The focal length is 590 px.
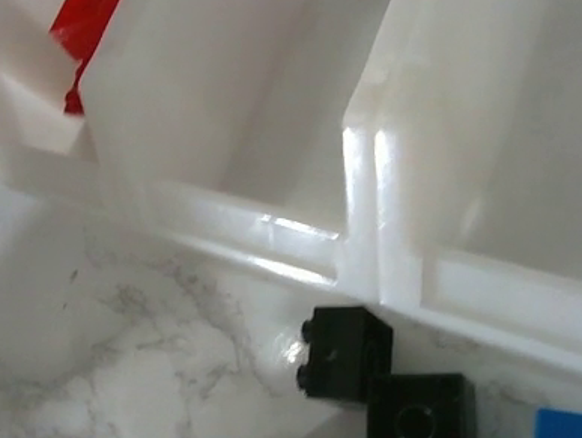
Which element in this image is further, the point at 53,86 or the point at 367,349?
the point at 53,86

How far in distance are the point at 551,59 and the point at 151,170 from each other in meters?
0.16

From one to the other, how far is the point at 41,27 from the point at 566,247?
0.28m

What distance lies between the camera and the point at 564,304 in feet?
0.51

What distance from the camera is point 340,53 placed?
282 millimetres

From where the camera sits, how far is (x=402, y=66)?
167 mm

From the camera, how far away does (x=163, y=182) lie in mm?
240

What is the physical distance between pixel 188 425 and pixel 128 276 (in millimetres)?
85

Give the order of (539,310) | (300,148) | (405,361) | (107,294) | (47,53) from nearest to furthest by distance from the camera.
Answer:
1. (539,310)
2. (405,361)
3. (300,148)
4. (107,294)
5. (47,53)

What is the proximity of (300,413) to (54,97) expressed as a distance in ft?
0.75

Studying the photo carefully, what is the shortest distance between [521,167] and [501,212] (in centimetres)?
1.9

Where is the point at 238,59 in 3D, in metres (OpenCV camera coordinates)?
(-0.024, -0.073, 0.278)

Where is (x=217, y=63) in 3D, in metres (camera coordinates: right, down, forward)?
(-0.032, -0.068, 0.267)

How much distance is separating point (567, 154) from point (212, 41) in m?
0.15

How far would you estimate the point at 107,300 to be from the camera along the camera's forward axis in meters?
0.29

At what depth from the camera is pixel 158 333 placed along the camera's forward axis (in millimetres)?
271

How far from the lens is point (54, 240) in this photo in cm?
33.0

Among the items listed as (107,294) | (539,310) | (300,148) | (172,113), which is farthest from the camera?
(107,294)

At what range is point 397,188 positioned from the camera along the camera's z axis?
0.555 ft

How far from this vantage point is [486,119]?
0.707 ft

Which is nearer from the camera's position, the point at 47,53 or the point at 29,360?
the point at 29,360

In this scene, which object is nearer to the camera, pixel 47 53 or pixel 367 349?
pixel 367 349

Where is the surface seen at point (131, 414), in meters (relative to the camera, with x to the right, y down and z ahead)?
(-0.071, 0.087, 0.260)
